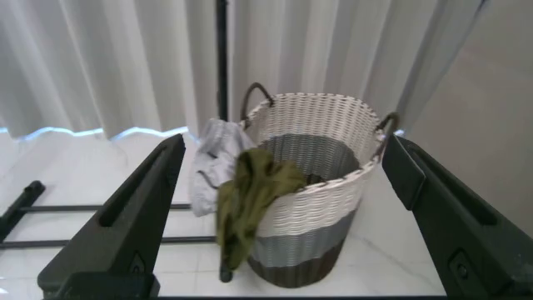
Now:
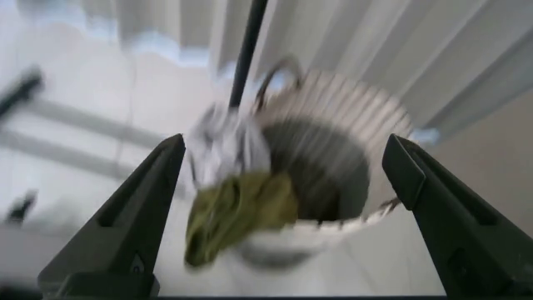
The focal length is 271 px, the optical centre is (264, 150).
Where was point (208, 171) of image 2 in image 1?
[221, 173]
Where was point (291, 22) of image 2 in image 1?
[249, 72]
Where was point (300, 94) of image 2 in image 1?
[275, 110]
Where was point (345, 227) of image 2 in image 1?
[349, 179]
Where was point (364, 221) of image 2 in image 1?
[362, 169]
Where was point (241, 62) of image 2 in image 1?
[220, 91]
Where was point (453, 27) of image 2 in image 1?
[374, 34]
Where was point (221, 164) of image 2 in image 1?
[230, 164]
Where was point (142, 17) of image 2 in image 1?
[121, 108]
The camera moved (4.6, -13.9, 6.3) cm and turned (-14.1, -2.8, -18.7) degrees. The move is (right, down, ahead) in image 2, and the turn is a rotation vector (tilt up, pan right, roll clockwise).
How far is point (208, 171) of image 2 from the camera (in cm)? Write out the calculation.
Match in image 1: (221, 173)
Lens distortion: small
Corrected for the turn = (221, 173) rotated by (14.1, 2.8, 18.7) degrees = (240, 94)
Shift in y = 94 − 171 = -77 px
Pixels from centre = 94 − 150 = -56 px
Depth = (focal length × move down − pixels from centre × move ahead) / shift = (271 × (-13.9) − (-56) × 6.3) / (-77) = (-3766.9 − (-352.8)) / (-77) = -3414.1 / (-77) = 44.3 cm
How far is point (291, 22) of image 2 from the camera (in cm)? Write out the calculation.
Match in image 1: (249, 72)
Lens distortion: small
Corrected for the turn = (249, 72) rotated by (14.1, 2.8, 18.7) degrees = (302, -5)
Shift in y = -5 − 22 = -27 px
Pixels from centre = -5 − 150 = -155 px
Depth = (focal length × move down − pixels from centre × move ahead) / shift = (271 × (-13.9) − (-155) × 6.3) / (-27) = (-3766.9 − (-976.5)) / (-27) = -2790.4 / (-27) = 103.3 cm
